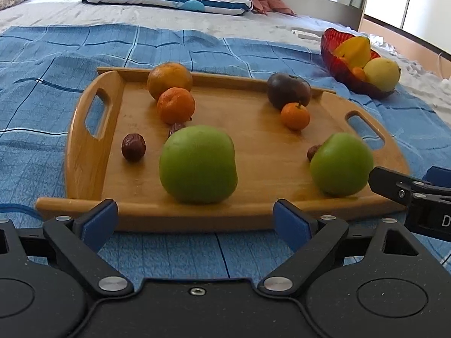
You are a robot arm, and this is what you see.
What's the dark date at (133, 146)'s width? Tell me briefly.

0.022m, roughly.

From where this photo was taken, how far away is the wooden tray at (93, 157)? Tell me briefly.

0.224m or so.

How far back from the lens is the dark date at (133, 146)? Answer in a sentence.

Its depth is about 0.240m.

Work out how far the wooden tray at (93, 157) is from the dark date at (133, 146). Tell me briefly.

Just about 0.037m.

